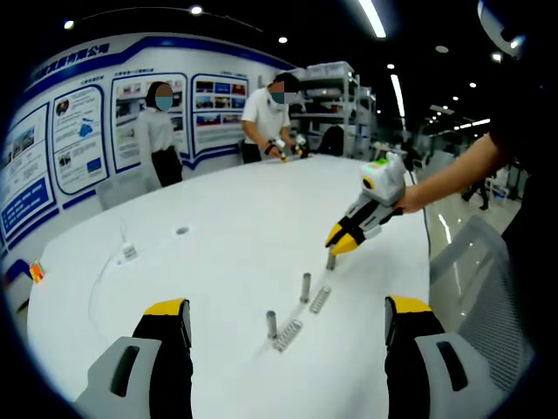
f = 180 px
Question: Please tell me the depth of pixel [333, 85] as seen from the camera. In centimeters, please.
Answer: 211.4cm

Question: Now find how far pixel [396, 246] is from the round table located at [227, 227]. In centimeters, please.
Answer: 44.4cm

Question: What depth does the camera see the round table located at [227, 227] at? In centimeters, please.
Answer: 48.9cm

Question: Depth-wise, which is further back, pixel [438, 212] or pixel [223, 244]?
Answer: pixel [438, 212]

